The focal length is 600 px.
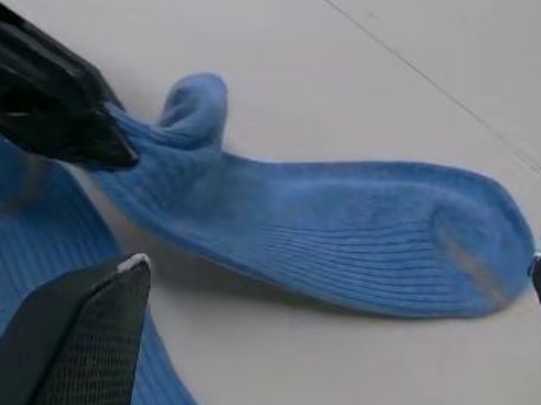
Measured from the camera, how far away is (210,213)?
215mm

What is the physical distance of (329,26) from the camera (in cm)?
34.9

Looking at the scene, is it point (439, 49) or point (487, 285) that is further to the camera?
point (439, 49)

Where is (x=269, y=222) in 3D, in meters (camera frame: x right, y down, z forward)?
(0.000, 0.008, 0.227)

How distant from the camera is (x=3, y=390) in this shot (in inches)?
2.44

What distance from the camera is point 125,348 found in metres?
0.090

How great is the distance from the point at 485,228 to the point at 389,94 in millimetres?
98

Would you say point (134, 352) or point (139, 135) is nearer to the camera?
point (134, 352)

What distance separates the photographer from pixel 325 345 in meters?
0.203

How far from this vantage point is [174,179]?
192 millimetres

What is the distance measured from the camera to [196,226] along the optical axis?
0.207 m

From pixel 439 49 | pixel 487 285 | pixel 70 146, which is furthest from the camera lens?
pixel 439 49

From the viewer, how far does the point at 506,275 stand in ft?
0.749

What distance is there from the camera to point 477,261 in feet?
0.753

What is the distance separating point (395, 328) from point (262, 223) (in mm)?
62

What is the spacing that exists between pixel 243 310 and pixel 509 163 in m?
0.154

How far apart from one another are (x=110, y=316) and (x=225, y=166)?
155mm

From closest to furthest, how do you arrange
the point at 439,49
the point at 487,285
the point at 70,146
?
the point at 70,146 < the point at 487,285 < the point at 439,49

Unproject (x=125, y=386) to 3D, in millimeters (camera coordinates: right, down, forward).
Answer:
(-22, 28, 90)

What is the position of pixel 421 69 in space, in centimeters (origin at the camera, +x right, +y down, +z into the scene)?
(8.4, -7.4, 32.9)

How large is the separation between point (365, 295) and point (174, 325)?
0.224 ft

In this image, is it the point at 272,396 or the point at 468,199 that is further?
the point at 468,199

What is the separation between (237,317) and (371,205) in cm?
7.3
